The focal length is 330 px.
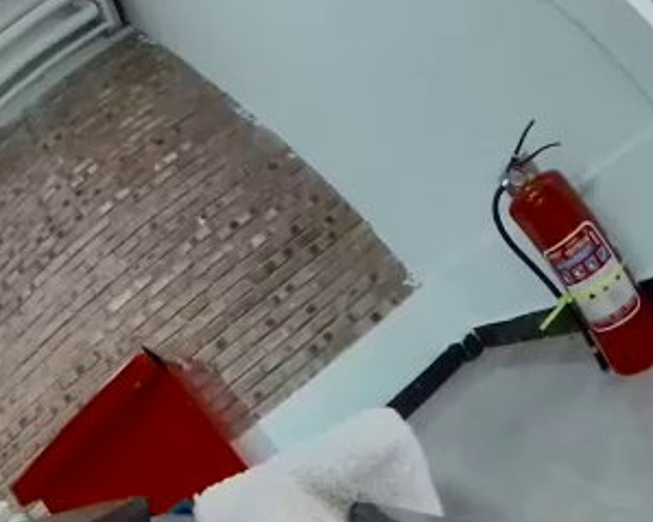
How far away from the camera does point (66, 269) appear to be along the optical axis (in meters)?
1.17

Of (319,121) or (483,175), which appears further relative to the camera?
(319,121)

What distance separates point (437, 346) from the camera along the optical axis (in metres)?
1.29

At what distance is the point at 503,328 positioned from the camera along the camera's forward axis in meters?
1.11

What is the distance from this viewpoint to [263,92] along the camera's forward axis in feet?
4.63

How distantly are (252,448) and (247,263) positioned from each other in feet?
3.51

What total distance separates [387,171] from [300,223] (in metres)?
0.43

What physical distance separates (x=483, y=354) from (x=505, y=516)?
80.3 cm

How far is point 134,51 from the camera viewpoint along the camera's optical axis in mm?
1671

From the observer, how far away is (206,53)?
1484 millimetres

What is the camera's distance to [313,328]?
1.28 meters

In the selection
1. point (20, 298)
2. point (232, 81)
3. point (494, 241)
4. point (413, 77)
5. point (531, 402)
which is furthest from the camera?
point (232, 81)

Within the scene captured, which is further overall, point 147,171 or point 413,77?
point 147,171

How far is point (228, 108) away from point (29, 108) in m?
1.22

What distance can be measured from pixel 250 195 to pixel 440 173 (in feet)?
2.56

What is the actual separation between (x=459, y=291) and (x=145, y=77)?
1865 millimetres

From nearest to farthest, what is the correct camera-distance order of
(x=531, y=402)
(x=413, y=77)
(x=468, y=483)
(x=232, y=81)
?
(x=468, y=483)
(x=531, y=402)
(x=413, y=77)
(x=232, y=81)

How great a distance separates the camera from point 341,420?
1.14m

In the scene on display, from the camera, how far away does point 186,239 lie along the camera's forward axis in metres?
1.31

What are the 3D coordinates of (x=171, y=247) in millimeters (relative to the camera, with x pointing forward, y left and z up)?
(1289, 634, 75)

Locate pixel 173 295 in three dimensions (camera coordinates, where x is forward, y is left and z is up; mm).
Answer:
(1220, 604, -123)

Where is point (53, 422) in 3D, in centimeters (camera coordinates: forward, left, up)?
(93.6, 110.1, -61.9)

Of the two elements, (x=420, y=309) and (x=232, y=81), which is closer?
(x=420, y=309)
